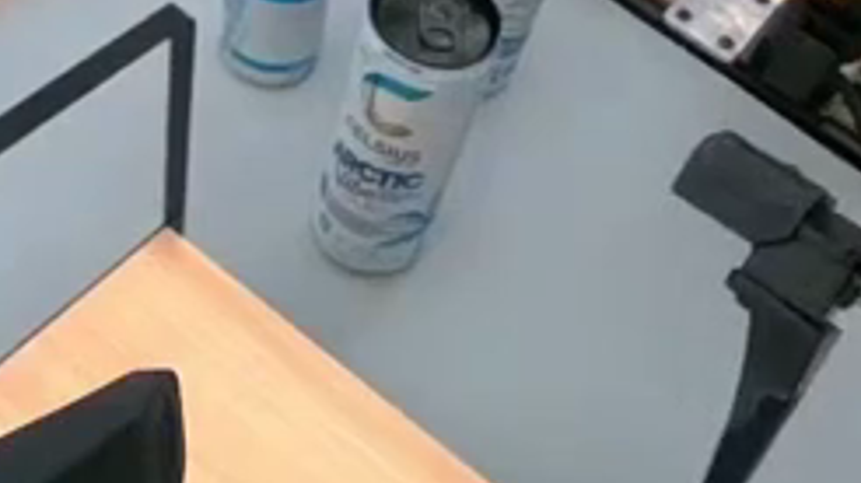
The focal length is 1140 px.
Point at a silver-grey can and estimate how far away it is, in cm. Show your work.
Location: (435, 19)
Edges: (344, 103), (462, 137)
Size in pixels = √((462 − 344)² + (137 − 103)²) = 123 px
Physical size ≈ 5.0 cm
Distance = focal length × physical size / size in pixels = 1140 × 5.0 / 123 = 46.3 cm
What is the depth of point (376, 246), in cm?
53.0
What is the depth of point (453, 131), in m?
0.47
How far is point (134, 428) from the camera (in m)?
0.10
